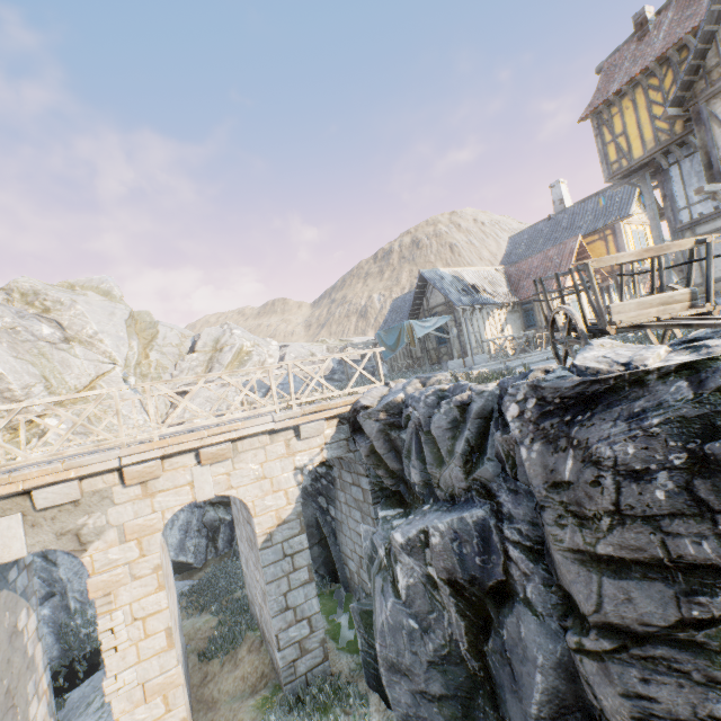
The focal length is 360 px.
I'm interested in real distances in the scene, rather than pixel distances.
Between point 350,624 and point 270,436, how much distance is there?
248 inches

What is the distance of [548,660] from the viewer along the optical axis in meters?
4.36

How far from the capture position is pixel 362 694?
7777 millimetres

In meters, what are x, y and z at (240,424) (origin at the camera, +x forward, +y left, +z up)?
(7.98, 2.66, -1.41)

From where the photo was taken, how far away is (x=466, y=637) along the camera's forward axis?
5547 millimetres

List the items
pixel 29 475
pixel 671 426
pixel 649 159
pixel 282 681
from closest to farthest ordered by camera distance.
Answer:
pixel 671 426, pixel 29 475, pixel 282 681, pixel 649 159

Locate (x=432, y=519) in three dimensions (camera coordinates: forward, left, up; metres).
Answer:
(6.05, -1.20, -2.68)

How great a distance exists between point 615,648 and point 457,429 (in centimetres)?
313

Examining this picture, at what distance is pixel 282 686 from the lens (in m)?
8.22

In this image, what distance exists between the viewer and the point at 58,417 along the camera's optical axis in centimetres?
1958

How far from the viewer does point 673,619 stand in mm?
3383

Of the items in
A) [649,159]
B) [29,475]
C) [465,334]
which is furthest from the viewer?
[465,334]

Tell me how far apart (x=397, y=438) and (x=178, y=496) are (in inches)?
186

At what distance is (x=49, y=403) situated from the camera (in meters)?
6.54

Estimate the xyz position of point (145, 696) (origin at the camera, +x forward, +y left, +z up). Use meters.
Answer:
(6.79, 4.04, -6.33)

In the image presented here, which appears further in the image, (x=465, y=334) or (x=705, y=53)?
(x=465, y=334)

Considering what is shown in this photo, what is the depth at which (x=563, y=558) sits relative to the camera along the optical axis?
13.5 feet

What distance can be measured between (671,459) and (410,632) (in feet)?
16.6

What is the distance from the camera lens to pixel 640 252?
5.02 m

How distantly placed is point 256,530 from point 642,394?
771cm

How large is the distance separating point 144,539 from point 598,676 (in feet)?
24.9

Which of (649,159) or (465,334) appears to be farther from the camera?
(465,334)

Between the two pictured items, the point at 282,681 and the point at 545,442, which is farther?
the point at 282,681
